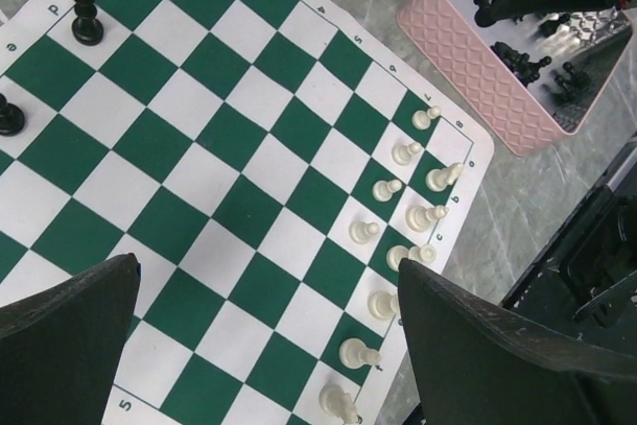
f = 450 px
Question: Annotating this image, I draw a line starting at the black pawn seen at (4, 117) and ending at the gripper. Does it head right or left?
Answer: right

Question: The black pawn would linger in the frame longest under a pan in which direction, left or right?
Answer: left

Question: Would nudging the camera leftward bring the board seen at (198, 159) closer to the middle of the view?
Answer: yes

